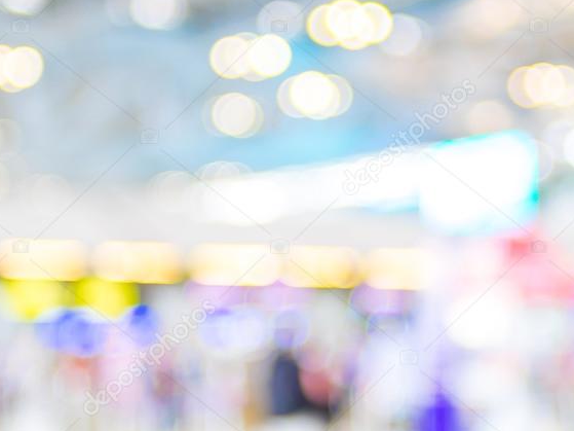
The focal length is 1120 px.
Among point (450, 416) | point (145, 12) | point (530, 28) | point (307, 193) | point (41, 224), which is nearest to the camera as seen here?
point (450, 416)

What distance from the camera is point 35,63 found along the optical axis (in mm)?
17816

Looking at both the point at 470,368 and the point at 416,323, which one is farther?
the point at 416,323

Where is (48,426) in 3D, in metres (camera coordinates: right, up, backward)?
(-2.70, -2.39, -12.96)

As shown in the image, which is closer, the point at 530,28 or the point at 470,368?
the point at 470,368

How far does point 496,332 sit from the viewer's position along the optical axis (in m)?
6.27

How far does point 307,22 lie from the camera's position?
43.0ft

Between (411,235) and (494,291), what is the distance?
8090mm

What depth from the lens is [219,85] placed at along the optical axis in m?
19.9

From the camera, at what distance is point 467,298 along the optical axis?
6068mm

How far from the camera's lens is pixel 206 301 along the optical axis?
12968mm

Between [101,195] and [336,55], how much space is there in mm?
5159

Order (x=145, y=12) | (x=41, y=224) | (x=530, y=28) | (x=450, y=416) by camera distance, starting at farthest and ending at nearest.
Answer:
(x=145, y=12), (x=530, y=28), (x=41, y=224), (x=450, y=416)

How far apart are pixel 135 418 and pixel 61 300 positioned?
2.28 m

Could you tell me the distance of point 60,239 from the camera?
11.2m

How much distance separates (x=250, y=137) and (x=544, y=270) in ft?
60.5

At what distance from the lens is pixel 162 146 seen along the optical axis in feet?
80.4

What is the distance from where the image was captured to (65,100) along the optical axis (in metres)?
22.3

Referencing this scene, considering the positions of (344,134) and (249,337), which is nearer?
(249,337)

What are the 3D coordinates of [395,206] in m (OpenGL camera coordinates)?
(1.45, 0.12, -14.82)

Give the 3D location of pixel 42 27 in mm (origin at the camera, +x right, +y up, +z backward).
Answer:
(-3266, 2518, -15142)

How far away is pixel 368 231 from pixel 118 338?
3.85 m

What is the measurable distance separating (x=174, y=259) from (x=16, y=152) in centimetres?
1670
